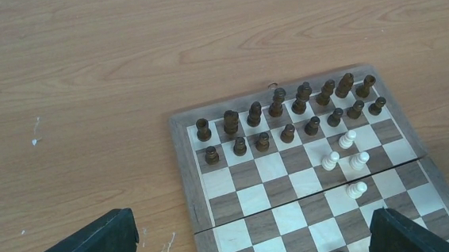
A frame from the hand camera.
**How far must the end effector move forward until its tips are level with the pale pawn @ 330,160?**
About 215 mm.

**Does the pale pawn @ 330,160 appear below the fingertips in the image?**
No.

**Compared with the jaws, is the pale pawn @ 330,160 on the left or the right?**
Right.

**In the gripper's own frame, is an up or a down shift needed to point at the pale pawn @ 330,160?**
Down.

